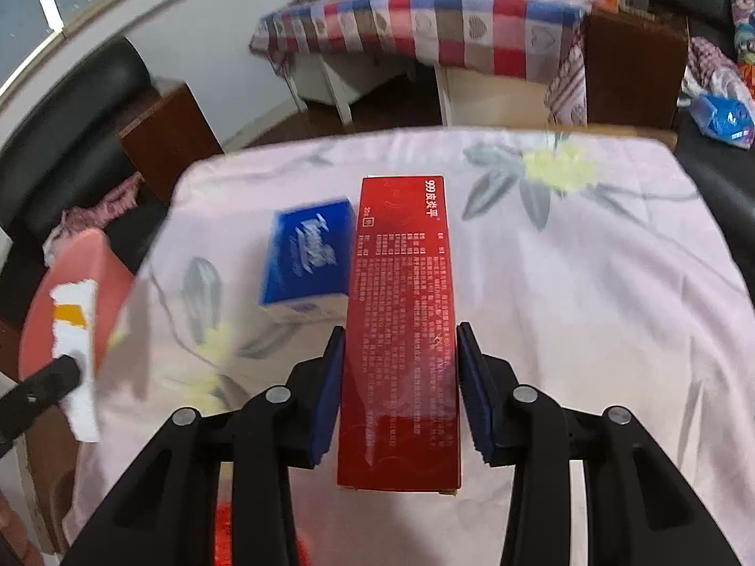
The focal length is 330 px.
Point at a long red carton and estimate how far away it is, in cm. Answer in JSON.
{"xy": [405, 323], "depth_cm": 11.2}
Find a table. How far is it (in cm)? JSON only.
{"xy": [647, 288], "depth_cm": 14.7}
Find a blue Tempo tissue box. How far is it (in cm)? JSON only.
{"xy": [307, 260], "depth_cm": 18.0}
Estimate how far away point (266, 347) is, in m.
0.18
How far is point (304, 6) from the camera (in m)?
0.90
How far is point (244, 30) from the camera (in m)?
1.06
